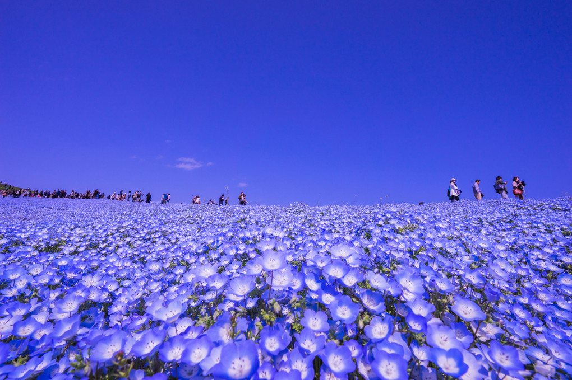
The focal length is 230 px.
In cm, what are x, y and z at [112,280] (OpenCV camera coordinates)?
(-207, 108, 280)

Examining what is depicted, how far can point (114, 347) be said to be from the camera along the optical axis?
1367mm

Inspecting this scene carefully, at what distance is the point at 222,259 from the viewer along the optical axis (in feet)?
9.09

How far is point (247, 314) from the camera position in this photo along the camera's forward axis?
1.94 meters

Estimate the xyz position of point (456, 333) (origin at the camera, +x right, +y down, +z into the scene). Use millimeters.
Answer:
(1095, 924, 1504)

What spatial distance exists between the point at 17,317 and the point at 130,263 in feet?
8.66

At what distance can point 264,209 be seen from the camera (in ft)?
46.5

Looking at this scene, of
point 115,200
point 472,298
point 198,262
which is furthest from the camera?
point 115,200

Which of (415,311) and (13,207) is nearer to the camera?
(415,311)

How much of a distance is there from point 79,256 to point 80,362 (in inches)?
170

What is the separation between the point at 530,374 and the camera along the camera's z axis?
4.42 feet

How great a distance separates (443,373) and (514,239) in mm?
5644

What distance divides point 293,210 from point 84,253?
331 inches

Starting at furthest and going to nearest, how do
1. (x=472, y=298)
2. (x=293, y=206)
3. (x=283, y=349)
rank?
(x=293, y=206) → (x=472, y=298) → (x=283, y=349)

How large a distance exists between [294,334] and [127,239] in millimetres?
7650

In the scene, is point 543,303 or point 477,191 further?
point 477,191

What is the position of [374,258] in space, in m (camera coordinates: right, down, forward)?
(1.00, 0.78, 2.66)

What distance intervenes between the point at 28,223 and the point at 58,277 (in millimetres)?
9916

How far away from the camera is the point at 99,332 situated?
157 centimetres

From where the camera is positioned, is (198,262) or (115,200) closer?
(198,262)

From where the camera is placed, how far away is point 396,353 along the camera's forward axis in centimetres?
115

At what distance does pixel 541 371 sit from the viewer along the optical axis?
1.34 meters

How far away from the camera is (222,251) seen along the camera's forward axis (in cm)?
360
